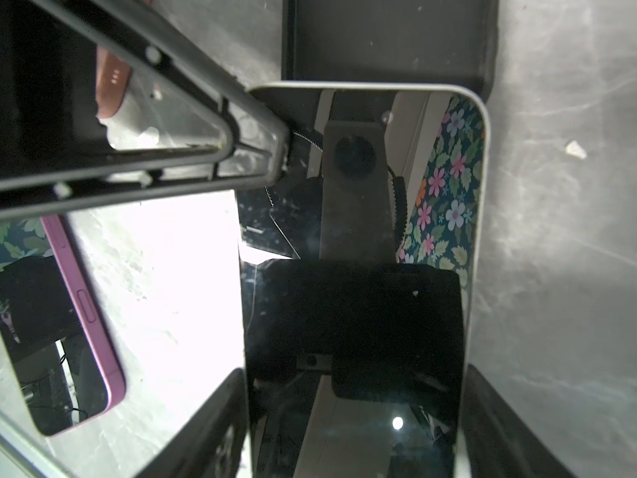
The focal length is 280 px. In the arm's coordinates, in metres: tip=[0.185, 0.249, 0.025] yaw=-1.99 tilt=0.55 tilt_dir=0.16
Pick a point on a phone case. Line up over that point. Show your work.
Phone case: at (53, 224)
Where the gripper would land: (345, 380)
Gap right in the image ~ -0.167 m
Gap up in the image ~ 0.049 m
Image right, in the arm's axes = (cos(yaw), sin(yaw)) = (cos(-1.99), sin(-1.99)) = (-0.407, -0.913)
Image up, in the arm's axes = (-sin(yaw), cos(yaw)) = (0.913, -0.407)
Move = gap right * image right + gap up * image up = -0.167 * (-0.407, -0.913) + 0.049 * (0.913, -0.407) = (0.113, 0.133) m
New position = tip + move = (0.185, 0.249) + (0.113, 0.133) = (0.298, 0.382) m
Length of the move = sqrt(0.113**2 + 0.133**2) = 0.175 m
Lined up to begin with (within 0.02 m)? 0.175 >= 0.02, so no
